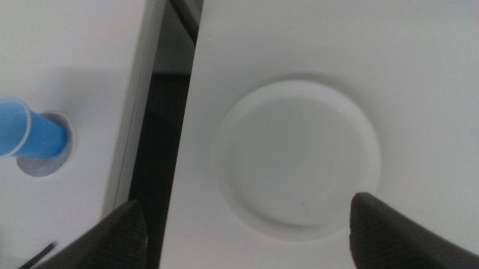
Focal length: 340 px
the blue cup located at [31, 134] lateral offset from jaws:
left by 238 mm
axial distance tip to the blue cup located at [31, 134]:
260 mm
